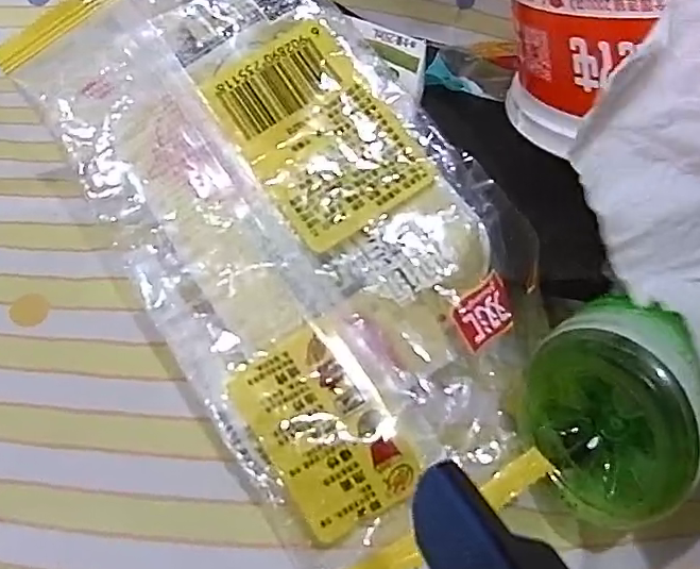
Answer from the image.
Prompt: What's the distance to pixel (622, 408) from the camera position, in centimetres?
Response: Roughly 17.2 centimetres from the viewpoint.

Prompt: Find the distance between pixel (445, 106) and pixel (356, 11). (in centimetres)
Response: They're about 10.8 centimetres apart.

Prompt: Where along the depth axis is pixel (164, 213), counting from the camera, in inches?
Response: It's about 7.7 inches away.

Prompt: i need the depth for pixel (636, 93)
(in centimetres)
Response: I'd say 18.8 centimetres.

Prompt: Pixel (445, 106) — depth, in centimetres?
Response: The camera is 28.8 centimetres from pixel (445, 106).

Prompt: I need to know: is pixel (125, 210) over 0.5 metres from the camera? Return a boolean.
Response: False

